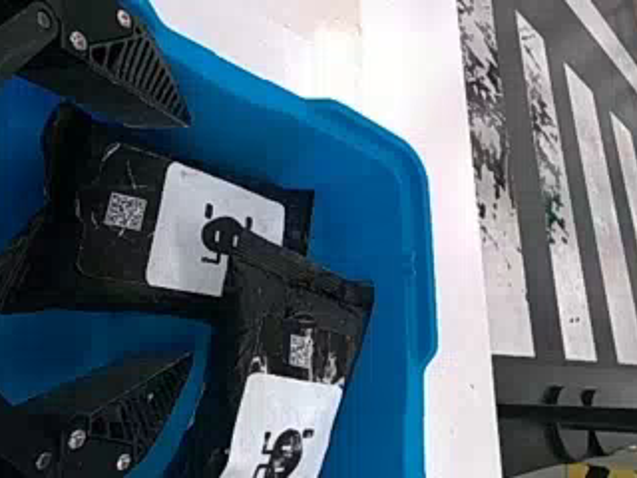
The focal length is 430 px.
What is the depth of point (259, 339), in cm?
18.2
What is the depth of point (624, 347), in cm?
273.8
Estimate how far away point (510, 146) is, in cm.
232.0
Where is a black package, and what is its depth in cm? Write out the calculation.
Position in the image: (287, 343)
Endpoints: (212, 352), (346, 380)
Apparent size = sqrt((346 - 212)**2 + (380 - 352)**2) = 137 px
True size ~ 6.5 cm
Depth = focal length * true size / apparent size = 430 * 6.5 / 137 = 20.4 cm
